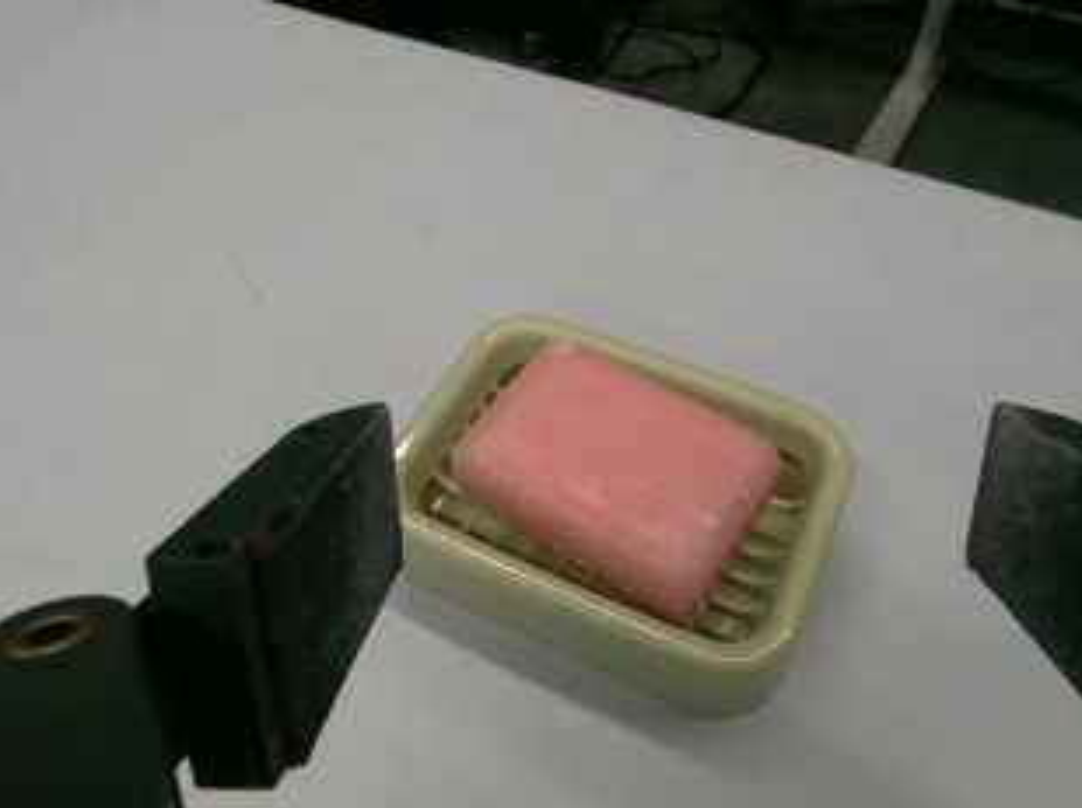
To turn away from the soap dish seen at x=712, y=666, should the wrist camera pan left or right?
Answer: left
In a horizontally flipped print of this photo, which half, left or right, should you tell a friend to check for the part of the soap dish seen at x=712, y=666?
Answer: left
